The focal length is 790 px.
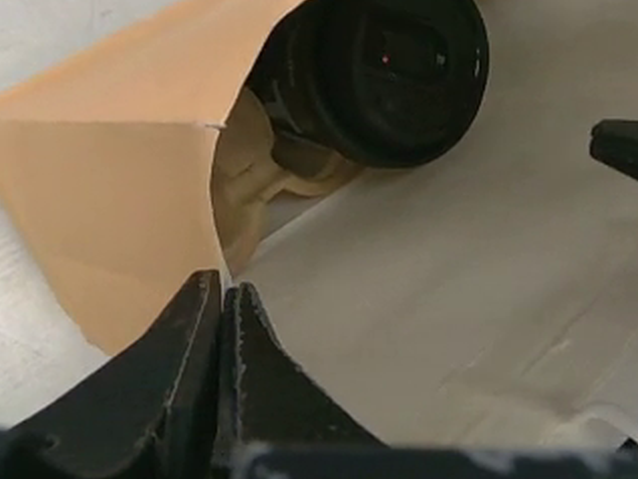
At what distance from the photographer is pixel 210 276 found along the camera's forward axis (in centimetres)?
14.2

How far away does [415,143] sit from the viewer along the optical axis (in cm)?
32.5

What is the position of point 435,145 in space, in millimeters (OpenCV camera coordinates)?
(48, -39, 331)

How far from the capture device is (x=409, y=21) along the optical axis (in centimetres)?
31.5

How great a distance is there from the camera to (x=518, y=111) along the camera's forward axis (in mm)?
344

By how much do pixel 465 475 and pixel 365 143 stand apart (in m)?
0.293

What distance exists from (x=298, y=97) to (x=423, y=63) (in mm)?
52

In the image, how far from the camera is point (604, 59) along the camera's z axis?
1.018ft

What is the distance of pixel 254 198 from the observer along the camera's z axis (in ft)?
1.289

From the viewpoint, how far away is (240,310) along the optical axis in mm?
121

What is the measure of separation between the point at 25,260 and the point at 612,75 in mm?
274

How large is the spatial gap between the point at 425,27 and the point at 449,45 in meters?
0.014

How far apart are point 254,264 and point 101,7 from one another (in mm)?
159

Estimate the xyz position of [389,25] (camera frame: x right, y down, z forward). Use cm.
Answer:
(2.7, -8.4, 31.1)

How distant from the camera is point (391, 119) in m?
0.316

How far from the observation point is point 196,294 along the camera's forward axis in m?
0.129

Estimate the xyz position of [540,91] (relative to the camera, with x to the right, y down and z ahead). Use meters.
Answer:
(0.092, -0.062, 0.336)
